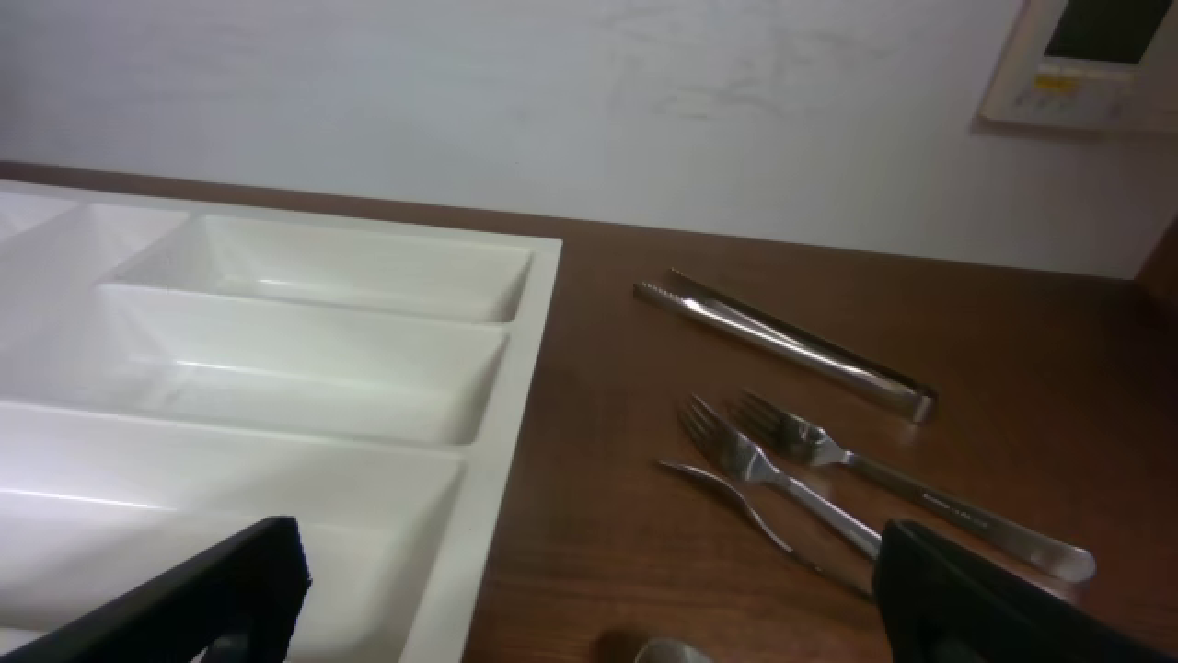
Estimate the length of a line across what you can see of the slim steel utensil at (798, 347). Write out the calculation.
Real span ≈ 20.8 cm
Endpoints: (669, 289), (933, 408)
Apparent span = sqrt((933 - 669)^2 + (408 - 289)^2) = 290 px
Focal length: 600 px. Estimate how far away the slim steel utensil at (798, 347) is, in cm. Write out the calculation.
Depth = focal length * real span / apparent span = 600 * 20.8 / 290 = 43.0 cm
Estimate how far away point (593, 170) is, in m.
0.588
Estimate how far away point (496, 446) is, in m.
0.259
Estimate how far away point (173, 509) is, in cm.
27.2
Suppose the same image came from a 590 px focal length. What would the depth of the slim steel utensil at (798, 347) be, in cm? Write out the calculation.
Depth = focal length * real span / apparent span = 590 * 20.8 / 290 = 42.3 cm
